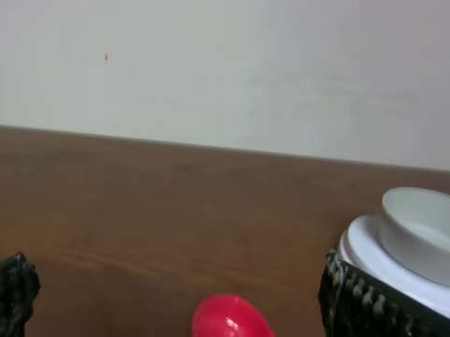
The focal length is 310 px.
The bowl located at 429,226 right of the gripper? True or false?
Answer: True.
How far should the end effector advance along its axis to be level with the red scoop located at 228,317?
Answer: 108 mm.
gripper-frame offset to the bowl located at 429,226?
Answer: Right 277 mm, down 132 mm, forward 203 mm.
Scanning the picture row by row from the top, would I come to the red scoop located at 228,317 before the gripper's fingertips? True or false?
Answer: False.
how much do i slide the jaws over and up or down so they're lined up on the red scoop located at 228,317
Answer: Right 41 mm, down 159 mm.
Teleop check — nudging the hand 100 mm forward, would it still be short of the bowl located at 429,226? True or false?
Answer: True.
